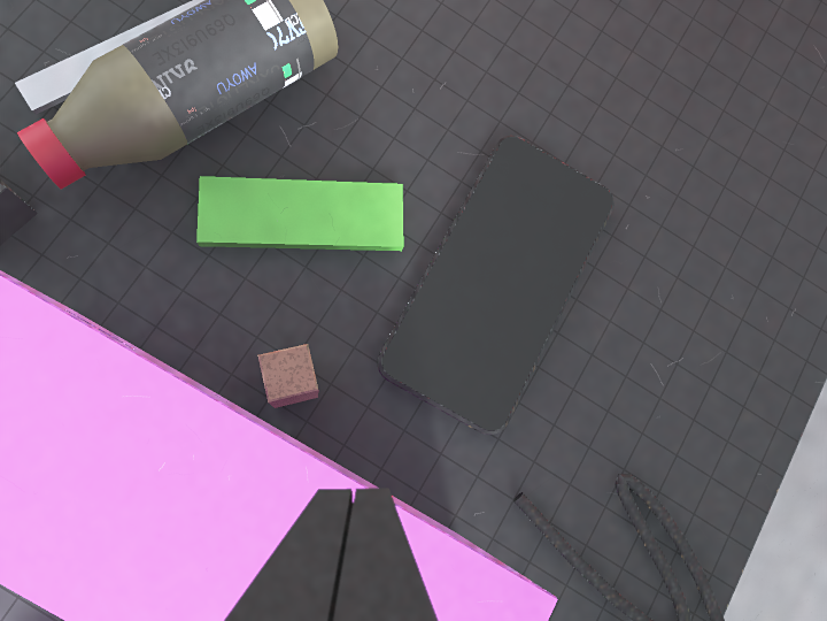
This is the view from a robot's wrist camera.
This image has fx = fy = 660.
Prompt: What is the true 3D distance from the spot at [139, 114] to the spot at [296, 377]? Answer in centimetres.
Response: 14.0cm

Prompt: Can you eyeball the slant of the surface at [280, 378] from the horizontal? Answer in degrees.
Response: 0°

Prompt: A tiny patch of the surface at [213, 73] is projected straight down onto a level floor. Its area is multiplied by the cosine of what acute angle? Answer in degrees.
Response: 37°

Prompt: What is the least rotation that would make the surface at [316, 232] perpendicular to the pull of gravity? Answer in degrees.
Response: 0°

